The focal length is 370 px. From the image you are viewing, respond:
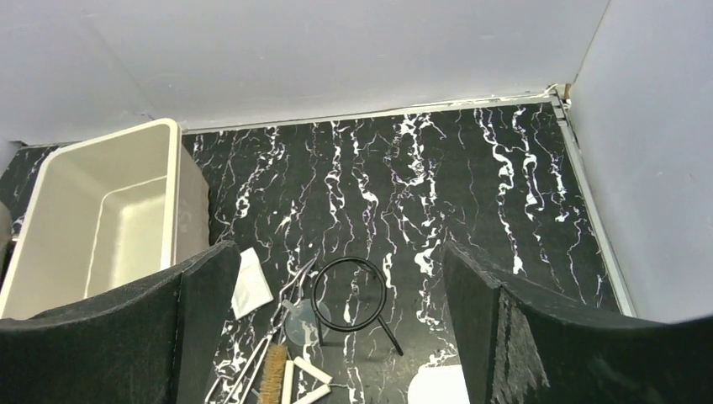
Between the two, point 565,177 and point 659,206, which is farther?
point 565,177

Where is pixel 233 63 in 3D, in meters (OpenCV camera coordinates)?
(-0.215, -0.246, 0.628)

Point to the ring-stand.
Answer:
(390, 337)

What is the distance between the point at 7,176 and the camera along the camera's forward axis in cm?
76.0

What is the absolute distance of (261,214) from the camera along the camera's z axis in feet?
1.995

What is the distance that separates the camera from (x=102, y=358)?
69 mm

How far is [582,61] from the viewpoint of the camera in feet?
1.966

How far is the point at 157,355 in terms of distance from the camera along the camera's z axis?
8.8 cm

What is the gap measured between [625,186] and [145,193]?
0.752m

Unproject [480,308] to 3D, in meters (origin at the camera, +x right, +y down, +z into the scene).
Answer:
(0.035, 0.029, 0.103)

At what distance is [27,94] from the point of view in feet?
2.292

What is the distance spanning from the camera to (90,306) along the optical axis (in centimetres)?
8.0

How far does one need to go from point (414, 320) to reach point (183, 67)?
572mm

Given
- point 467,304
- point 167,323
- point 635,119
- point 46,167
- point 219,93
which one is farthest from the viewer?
point 219,93

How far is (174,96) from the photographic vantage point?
693mm

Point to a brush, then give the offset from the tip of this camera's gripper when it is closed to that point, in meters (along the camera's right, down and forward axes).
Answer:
(273, 370), offset (-0.098, 0.191, 0.311)

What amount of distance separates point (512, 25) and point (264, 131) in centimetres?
46.4

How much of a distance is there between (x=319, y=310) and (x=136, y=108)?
55.8 cm

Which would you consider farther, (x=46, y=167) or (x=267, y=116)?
(x=267, y=116)
